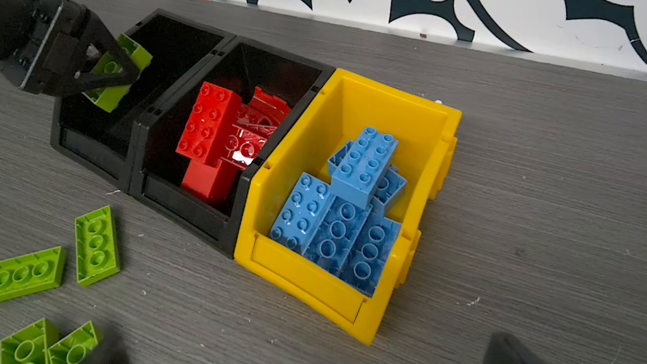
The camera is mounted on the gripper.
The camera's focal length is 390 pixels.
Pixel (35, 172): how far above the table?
Its height is 0 mm.
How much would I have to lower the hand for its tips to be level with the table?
The tips are 216 mm up.
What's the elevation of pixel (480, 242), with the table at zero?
It's 0 mm up.
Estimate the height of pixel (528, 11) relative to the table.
It's 34 mm up.
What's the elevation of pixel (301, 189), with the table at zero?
Its height is 46 mm.
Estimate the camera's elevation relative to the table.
It's 319 mm up.
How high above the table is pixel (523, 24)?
It's 16 mm up.
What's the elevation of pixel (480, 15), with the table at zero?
It's 19 mm up.
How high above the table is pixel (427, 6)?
It's 19 mm up.
